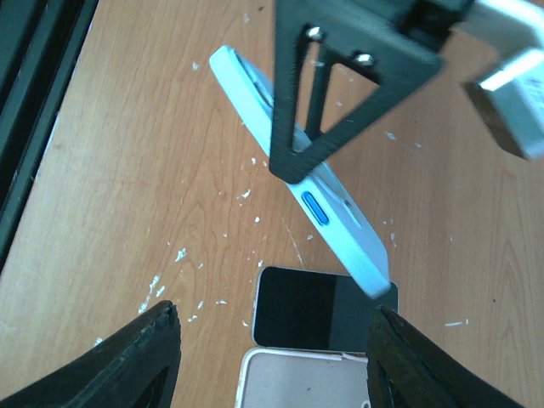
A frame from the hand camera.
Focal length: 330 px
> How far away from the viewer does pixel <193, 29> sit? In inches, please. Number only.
12.9
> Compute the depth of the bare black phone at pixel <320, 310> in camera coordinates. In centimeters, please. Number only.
30.9
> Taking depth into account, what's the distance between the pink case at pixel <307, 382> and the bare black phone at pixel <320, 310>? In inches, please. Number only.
2.5
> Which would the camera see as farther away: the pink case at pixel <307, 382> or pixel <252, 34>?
pixel <252, 34>
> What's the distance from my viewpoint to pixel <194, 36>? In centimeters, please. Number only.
32.6
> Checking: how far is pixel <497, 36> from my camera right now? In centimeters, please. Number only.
13.7
